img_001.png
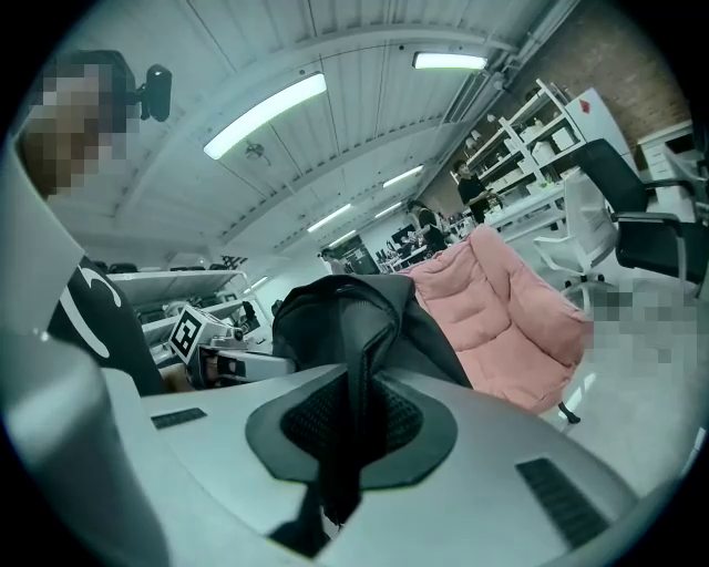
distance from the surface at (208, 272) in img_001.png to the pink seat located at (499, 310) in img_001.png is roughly 256 cm
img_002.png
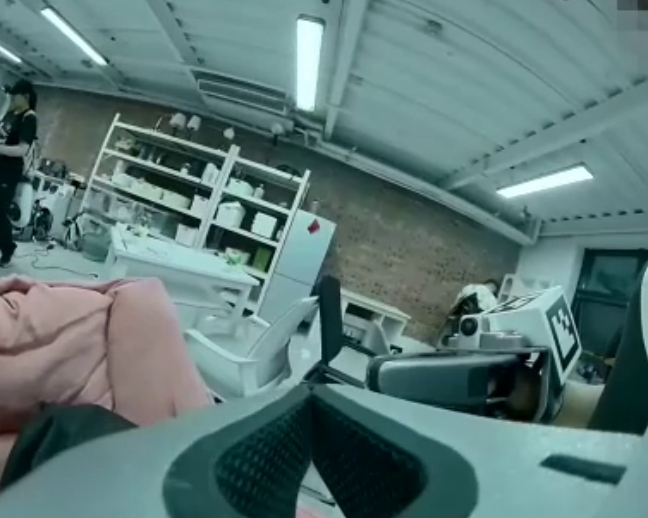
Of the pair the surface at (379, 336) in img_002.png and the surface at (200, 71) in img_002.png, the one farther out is the surface at (200, 71) in img_002.png.
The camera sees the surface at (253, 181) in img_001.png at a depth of 203 cm.
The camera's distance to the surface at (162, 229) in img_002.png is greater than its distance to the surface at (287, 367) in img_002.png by 168 cm.
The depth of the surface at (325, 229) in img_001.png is 502 cm.
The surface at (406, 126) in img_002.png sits 300 cm from the camera.
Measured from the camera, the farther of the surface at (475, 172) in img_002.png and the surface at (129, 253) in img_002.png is the surface at (475, 172) in img_002.png.
